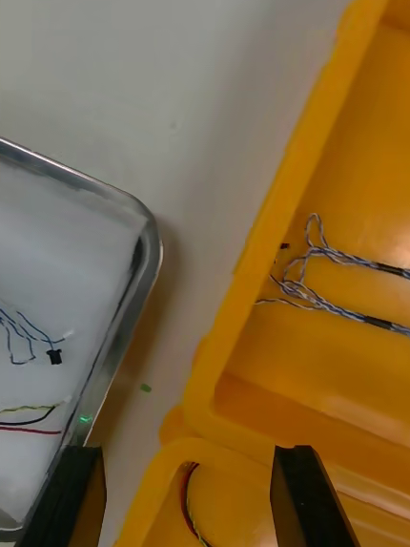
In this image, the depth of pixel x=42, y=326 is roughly 0.266m.
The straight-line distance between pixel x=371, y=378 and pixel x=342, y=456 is 0.071m.
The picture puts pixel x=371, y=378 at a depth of 0.279m.
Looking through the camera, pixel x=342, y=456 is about 0.231m away.
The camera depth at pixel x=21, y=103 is 0.255m.
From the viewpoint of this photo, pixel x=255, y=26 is 0.255m away.
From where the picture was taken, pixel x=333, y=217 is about 0.267m away.
